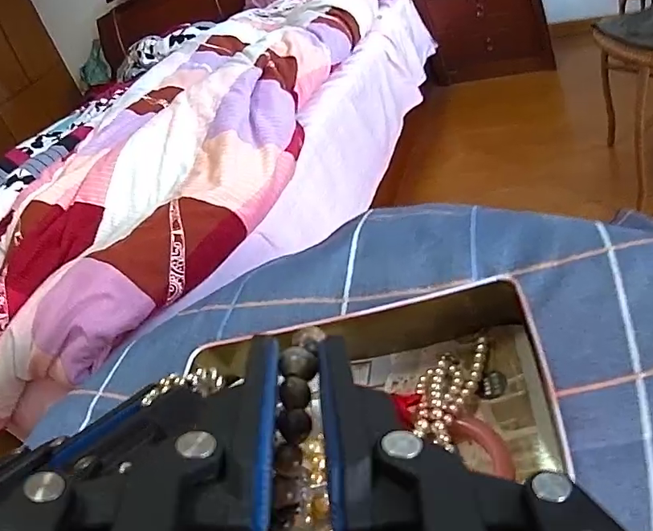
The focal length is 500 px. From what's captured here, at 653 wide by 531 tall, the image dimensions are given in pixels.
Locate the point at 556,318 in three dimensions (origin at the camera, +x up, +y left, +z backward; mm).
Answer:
(-32, -133, -263)

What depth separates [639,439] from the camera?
0.624 ft

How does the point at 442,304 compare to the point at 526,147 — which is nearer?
the point at 442,304

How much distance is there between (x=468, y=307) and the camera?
26.6 centimetres

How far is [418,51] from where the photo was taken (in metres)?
1.754

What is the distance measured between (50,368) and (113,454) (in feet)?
1.936

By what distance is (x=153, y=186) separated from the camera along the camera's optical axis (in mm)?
842

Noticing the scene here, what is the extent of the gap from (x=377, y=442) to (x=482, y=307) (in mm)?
199

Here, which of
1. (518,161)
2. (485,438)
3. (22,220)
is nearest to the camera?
(485,438)

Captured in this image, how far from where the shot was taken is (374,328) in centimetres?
28.1

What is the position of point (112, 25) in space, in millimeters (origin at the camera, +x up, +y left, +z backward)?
(1455, 1293, -2540)

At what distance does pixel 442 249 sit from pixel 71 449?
26.6 cm

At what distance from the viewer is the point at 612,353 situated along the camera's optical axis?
23.0 centimetres

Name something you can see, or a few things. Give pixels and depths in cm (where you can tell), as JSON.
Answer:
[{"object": "open pink tin", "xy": [543, 377], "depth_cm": 20.7}, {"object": "dark-bead bracelet", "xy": [294, 414]}]

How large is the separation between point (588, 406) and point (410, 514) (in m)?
0.193

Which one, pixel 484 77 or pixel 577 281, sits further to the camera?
pixel 484 77

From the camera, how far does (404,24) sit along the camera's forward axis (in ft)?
5.451

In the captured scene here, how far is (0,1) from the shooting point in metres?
2.527
